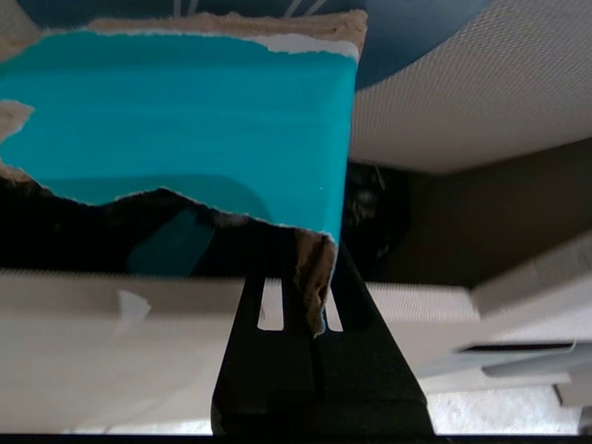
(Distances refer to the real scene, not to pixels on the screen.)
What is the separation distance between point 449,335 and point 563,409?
0.940 m

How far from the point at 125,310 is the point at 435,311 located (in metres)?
0.145

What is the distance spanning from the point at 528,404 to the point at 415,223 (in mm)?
839

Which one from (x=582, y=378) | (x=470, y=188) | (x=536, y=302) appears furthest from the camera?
(x=582, y=378)

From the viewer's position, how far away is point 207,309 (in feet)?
0.530

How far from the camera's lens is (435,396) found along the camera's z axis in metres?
0.836

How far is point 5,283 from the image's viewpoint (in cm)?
13.1

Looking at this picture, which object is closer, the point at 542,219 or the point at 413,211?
the point at 542,219

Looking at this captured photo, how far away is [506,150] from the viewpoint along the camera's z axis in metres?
0.236

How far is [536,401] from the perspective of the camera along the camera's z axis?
36.61 inches

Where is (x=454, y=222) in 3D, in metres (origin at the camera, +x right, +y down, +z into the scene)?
(0.105, 0.000, 0.279)

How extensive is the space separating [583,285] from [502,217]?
2.99 inches

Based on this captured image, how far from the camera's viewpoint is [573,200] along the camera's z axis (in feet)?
0.708

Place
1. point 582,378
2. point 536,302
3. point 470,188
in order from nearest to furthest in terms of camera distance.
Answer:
point 536,302 < point 470,188 < point 582,378

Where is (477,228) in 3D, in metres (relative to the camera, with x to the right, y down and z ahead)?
(0.113, 0.004, 0.264)

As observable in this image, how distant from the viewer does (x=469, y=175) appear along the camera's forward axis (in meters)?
0.272

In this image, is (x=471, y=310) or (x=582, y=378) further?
(x=582, y=378)

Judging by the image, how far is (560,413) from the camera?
935mm

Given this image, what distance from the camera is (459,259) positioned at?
0.896 ft

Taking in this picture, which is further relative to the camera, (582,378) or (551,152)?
(582,378)

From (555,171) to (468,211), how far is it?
5.5cm

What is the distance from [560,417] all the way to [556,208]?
93.7cm

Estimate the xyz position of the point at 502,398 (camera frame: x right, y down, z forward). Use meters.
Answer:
(0.441, 0.379, 0.899)
